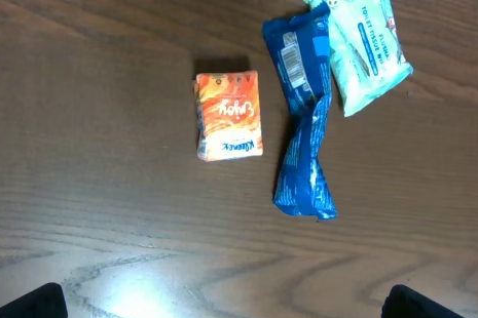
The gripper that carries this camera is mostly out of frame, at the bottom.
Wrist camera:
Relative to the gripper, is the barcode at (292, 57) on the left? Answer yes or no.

no

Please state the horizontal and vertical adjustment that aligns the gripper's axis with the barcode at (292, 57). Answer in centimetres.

right by 6.1 cm and up by 4.4 cm

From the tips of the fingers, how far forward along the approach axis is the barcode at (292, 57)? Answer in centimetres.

24.0 cm

